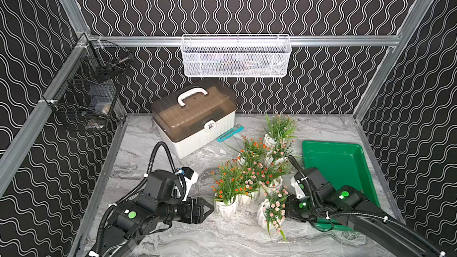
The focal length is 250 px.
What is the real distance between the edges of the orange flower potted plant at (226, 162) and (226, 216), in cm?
19.1
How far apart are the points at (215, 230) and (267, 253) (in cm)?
19.5
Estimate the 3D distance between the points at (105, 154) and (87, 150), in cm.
15.0
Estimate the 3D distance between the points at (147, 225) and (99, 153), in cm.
69.2
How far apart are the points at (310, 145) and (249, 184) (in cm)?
38.8
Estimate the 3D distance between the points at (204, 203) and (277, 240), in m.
0.351
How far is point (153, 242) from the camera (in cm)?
85.1
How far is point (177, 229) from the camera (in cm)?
87.8
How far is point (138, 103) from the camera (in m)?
1.221
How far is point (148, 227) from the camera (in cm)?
52.7
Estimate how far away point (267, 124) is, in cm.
103.2
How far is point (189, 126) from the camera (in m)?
1.034
